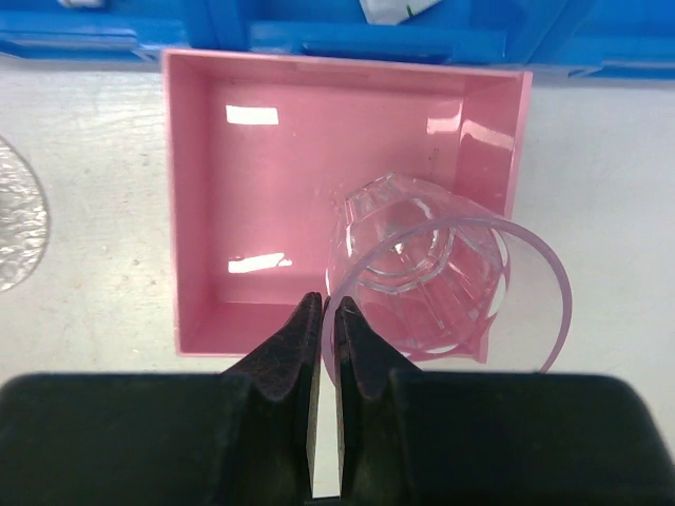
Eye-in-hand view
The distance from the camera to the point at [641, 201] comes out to 285 mm.
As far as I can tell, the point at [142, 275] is 278 mm from the camera.
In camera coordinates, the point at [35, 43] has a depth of 201 mm.
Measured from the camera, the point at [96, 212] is 265 mm away.
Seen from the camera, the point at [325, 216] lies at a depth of 273 mm.
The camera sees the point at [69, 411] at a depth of 31 mm.
